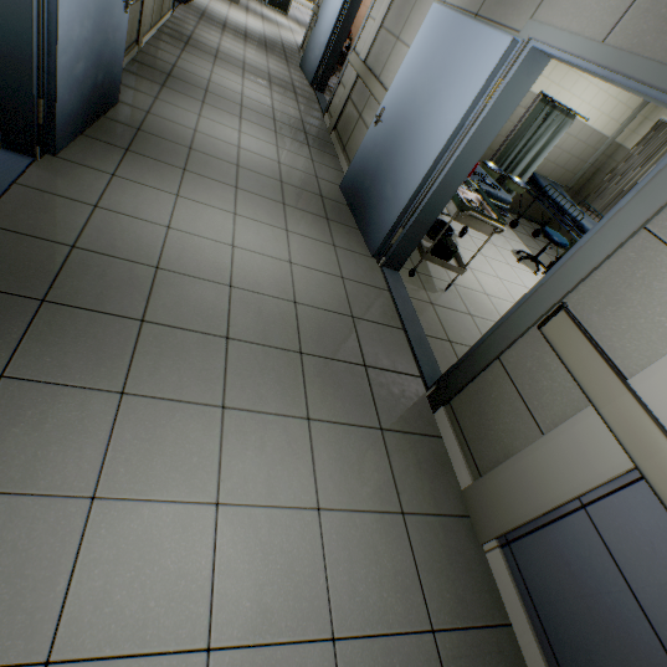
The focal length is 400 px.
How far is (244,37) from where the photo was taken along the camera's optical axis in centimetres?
860

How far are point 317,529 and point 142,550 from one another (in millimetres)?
768

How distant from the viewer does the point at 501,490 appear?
226 centimetres

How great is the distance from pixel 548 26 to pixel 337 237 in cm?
226

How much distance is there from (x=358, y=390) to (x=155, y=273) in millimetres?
1545

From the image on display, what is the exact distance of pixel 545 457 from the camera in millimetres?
2069

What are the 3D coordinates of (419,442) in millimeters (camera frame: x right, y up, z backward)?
(541, -690, -2623)

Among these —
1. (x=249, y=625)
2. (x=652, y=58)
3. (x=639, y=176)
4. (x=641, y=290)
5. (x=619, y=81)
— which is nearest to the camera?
(x=249, y=625)

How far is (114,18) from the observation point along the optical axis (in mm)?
3054

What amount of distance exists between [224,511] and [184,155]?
3362 mm

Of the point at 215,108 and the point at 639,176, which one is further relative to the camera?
the point at 639,176

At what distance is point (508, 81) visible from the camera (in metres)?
2.86

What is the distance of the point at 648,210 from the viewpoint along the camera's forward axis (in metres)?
1.84

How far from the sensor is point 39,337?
1.91 metres

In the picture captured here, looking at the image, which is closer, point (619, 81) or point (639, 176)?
point (619, 81)

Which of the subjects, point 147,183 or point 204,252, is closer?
point 204,252

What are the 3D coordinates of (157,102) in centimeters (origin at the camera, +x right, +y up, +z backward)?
(-203, 265, -430)

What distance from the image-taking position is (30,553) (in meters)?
1.40

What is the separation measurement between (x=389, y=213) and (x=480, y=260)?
2.13 metres

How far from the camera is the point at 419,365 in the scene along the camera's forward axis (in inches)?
124

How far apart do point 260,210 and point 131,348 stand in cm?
207

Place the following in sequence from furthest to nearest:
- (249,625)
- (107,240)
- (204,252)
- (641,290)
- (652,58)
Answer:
(204,252) > (107,240) > (652,58) > (641,290) > (249,625)

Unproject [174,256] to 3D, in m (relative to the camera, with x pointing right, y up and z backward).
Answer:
(-1.13, 0.55, -2.74)
